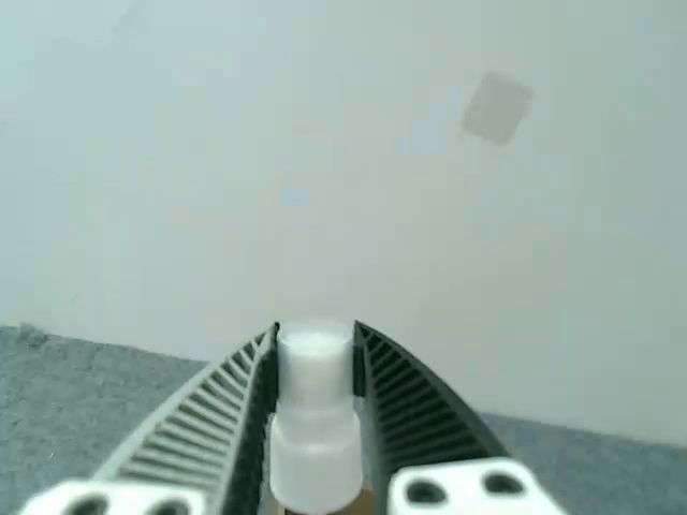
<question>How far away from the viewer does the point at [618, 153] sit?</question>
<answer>around 48 centimeters</answer>
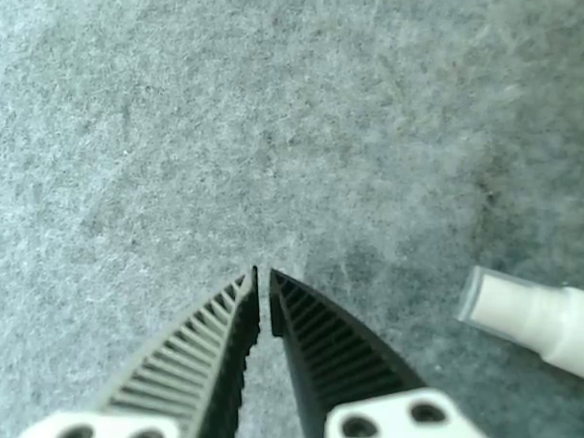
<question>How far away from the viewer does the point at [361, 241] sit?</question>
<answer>around 16 centimeters</answer>
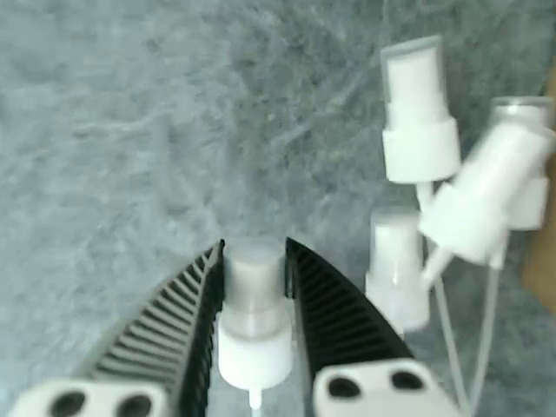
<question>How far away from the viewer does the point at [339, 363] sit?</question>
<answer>around 8 centimeters</answer>
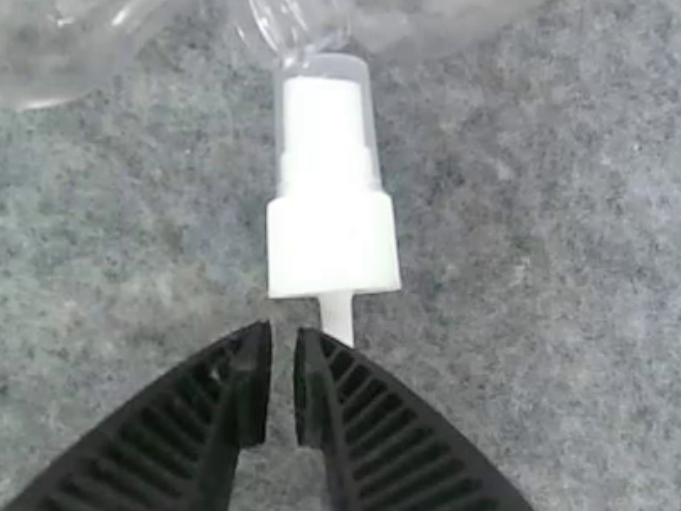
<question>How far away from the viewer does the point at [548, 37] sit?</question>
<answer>around 17 centimeters</answer>
